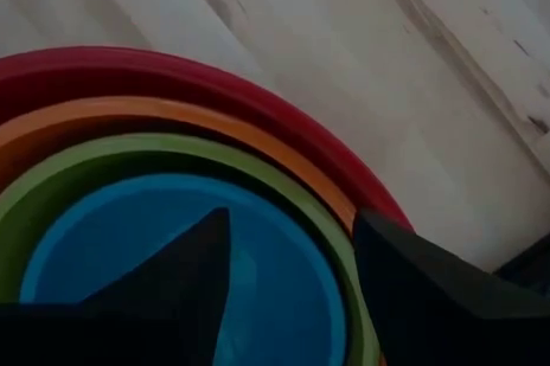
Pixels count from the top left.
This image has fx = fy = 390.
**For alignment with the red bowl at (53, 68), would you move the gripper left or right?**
left

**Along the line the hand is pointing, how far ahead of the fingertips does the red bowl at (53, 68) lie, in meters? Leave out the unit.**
0.045

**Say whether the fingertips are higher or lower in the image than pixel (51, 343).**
higher

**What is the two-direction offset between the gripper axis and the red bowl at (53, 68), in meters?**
0.084 left, 0.036 up

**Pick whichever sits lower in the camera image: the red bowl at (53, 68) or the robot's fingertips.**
the robot's fingertips

